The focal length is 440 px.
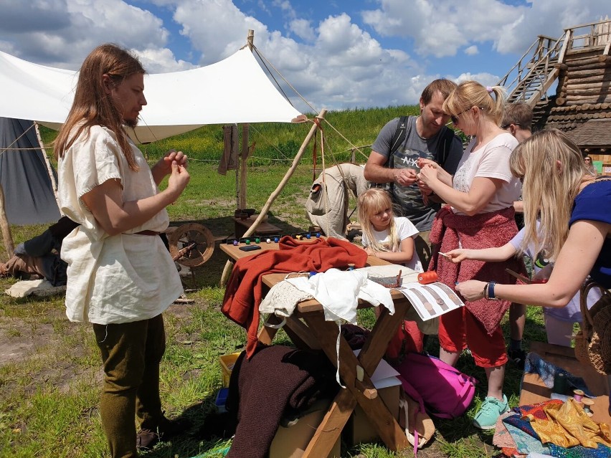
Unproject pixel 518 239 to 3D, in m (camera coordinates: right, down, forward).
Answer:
(1.17, 0.06, 2.44)

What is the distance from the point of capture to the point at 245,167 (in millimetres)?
7648

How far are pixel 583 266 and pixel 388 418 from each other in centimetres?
123

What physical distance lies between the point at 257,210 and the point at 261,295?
8.16 m

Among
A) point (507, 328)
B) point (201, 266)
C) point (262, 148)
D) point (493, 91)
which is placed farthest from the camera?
point (262, 148)

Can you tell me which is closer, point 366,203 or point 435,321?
point 435,321

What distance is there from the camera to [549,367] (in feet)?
7.93

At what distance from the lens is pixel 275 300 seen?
6.47 ft

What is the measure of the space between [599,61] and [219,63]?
42.1ft

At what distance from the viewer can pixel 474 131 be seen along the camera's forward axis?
2512 mm

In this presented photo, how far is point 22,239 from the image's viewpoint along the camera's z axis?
775 centimetres

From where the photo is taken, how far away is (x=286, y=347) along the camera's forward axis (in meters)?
2.45

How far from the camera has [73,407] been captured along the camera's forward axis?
114 inches

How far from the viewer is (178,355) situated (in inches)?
144

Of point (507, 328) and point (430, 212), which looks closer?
point (430, 212)

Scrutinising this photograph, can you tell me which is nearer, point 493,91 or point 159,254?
point 159,254

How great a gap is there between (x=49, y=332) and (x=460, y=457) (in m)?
3.78

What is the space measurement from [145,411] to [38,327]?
8.34 ft

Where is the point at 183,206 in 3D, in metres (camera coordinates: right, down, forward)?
(-3.03, -0.55, 11.03)

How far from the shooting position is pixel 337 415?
7.17 ft

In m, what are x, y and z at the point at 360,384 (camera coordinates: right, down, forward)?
(0.27, 0.78, 2.22)

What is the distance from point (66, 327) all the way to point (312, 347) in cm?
296

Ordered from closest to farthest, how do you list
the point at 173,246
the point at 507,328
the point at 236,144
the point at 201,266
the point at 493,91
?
the point at 493,91
the point at 507,328
the point at 173,246
the point at 201,266
the point at 236,144
